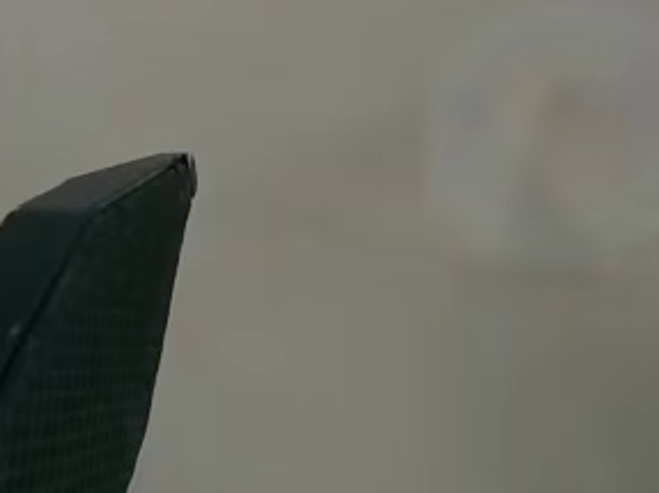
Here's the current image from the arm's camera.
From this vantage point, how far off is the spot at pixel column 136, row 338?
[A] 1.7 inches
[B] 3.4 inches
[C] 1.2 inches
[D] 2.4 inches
B

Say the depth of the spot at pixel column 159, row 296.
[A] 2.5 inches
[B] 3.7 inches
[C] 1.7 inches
B

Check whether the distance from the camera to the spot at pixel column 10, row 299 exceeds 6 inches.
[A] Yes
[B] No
B

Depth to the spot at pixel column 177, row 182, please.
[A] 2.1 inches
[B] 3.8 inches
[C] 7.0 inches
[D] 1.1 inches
B

